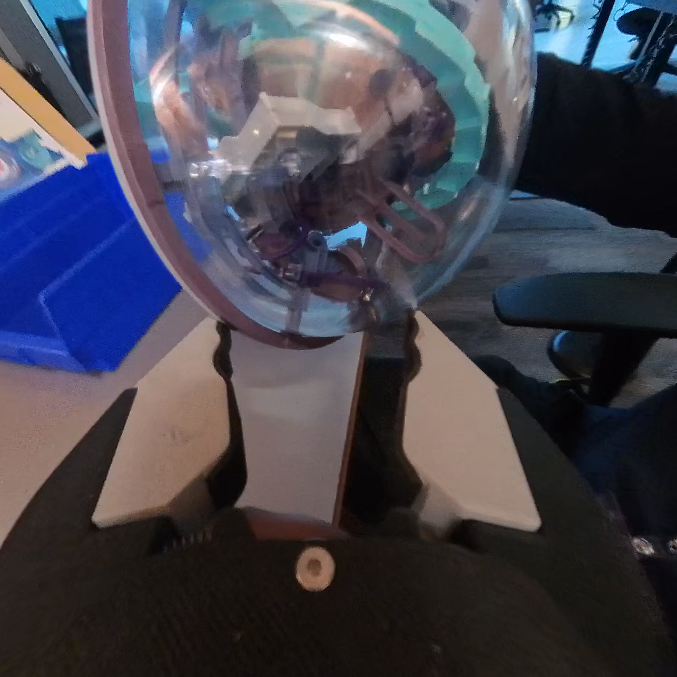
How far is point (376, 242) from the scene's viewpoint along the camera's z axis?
0.335ft

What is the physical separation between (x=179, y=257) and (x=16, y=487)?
11.16 inches

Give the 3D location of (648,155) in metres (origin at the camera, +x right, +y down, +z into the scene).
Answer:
(0.244, -0.145, 0.276)

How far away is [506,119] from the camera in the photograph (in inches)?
3.95

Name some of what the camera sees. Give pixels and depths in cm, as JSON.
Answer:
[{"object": "maze ball", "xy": [309, 139], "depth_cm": 8.4}]

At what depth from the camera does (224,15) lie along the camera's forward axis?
75mm

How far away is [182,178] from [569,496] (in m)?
0.112

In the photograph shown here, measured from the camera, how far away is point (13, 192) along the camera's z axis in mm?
394

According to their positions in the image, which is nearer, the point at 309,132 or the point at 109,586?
the point at 109,586

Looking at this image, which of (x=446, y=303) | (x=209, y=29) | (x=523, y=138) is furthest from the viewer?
(x=446, y=303)

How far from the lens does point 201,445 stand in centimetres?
7.2

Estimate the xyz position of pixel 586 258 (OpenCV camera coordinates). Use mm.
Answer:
(1073, -350, 1507)

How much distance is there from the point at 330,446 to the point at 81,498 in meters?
0.190

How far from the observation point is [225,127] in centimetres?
8.0

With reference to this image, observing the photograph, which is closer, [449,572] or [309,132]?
[449,572]

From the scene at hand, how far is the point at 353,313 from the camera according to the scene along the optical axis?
0.372 ft

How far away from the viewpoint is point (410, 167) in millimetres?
95

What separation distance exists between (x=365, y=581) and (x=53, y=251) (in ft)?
1.745
